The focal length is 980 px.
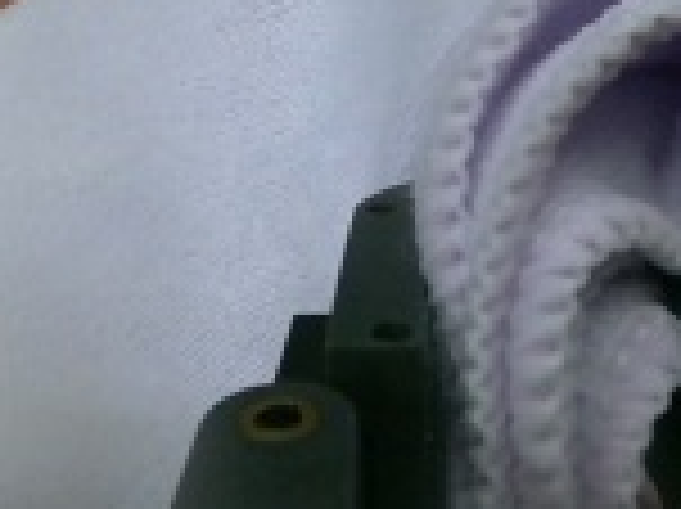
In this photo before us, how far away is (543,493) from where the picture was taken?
3.23 inches

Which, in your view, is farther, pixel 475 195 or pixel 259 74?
pixel 259 74

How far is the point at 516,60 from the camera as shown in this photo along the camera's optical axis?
0.09 metres

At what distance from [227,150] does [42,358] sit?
47 millimetres

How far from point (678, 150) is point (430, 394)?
0.111 ft

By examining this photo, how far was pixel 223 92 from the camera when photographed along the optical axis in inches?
7.27

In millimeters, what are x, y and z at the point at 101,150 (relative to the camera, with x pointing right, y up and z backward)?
(-43, 19, -185)

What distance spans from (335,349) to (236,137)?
0.11 meters

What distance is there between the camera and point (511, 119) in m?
0.09

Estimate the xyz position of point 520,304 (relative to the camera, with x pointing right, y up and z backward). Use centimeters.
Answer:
(1.6, -0.4, -8.4)

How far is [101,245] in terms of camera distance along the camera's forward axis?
0.18 m

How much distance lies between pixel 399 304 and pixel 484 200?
12 mm

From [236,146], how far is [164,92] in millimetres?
20

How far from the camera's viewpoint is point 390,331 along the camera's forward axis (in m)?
0.08

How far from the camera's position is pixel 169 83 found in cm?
18.8

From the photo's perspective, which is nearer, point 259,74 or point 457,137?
point 457,137

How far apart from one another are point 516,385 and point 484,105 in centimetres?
2.5

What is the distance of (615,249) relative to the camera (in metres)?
0.08

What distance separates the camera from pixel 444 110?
3.43 inches

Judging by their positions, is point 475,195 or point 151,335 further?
point 151,335

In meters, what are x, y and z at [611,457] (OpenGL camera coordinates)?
(0.024, -0.018, -0.084)
